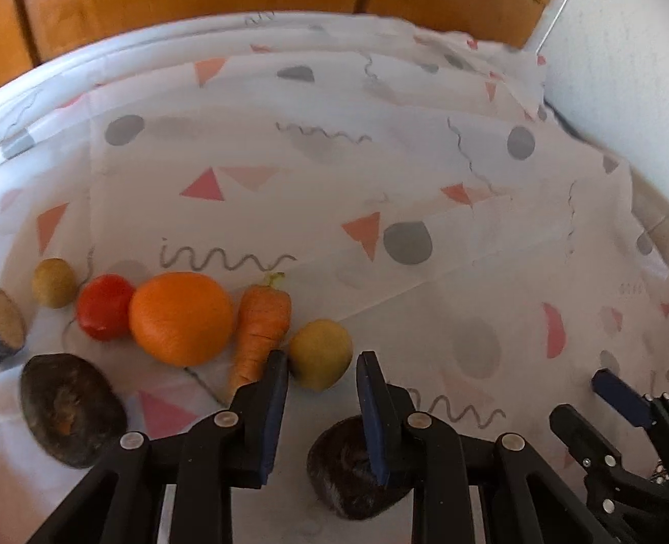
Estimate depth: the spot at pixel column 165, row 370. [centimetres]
11.6
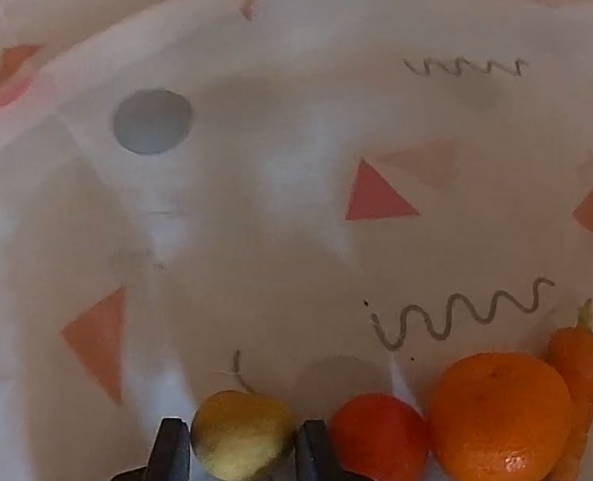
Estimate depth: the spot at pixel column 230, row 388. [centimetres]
13.6
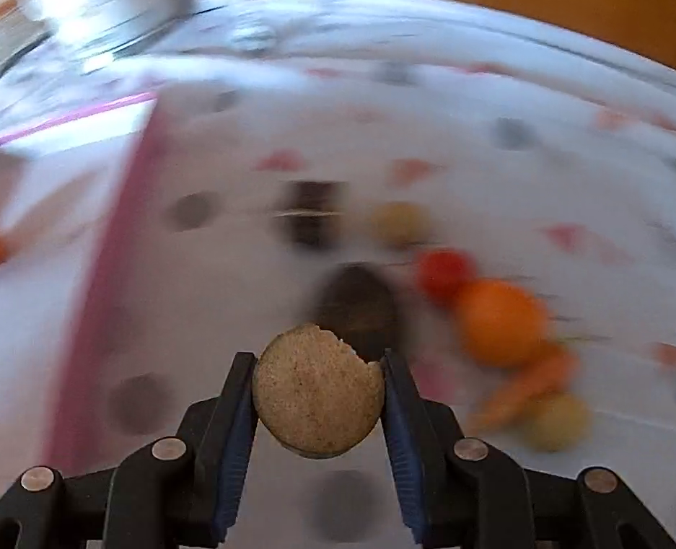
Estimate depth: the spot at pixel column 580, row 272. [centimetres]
22.0
